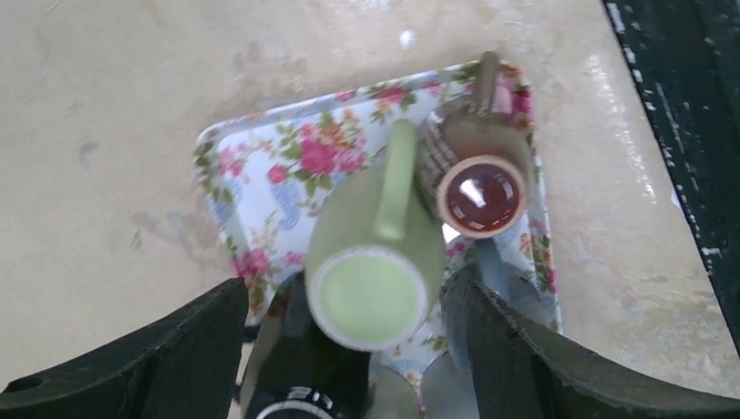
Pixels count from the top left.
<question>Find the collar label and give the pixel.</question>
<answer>I can't find the collar label in this picture.</answer>
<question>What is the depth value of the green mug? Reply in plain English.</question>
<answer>Somewhere near 8.8 in.</answer>
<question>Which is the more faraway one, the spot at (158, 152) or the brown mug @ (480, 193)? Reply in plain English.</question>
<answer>The spot at (158, 152) sits farther back.</answer>
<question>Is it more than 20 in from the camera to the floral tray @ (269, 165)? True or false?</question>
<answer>False.</answer>
